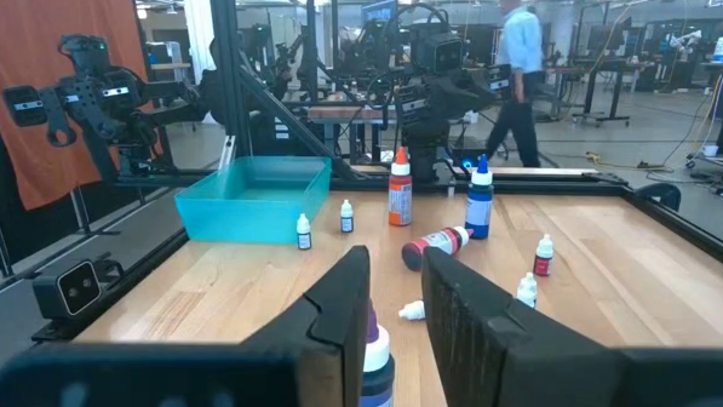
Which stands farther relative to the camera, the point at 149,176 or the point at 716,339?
the point at 149,176

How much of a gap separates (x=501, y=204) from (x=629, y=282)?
0.882ft

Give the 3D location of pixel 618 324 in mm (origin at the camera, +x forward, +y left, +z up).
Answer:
(383, -252, -118)

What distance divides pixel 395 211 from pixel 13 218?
2.20m

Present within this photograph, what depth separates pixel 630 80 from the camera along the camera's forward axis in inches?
154.21

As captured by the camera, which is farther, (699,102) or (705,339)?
(699,102)

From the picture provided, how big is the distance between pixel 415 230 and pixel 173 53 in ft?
14.08

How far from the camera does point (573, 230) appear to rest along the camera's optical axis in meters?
0.59

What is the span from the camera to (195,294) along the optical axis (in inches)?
17.33

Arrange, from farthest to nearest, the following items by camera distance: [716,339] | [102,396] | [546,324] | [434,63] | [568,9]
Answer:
[568,9] → [434,63] → [716,339] → [546,324] → [102,396]

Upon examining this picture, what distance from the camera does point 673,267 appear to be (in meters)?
0.49

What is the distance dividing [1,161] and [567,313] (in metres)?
2.37

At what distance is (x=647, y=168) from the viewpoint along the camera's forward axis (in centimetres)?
331.5

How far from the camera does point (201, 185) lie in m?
0.62

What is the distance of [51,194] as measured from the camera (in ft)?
6.73

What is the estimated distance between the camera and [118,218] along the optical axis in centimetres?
273.5

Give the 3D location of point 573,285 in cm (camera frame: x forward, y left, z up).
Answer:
(44.9, -24.3, -9.4)

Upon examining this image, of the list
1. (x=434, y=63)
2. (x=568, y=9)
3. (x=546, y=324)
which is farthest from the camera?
(x=568, y=9)

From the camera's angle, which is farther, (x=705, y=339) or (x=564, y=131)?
(x=564, y=131)

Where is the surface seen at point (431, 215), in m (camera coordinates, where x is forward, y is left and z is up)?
(0.655, -0.117, -0.019)

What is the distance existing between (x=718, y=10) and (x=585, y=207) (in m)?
4.48

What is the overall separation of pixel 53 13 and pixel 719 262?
8.465 ft

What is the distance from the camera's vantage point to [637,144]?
11.727 feet
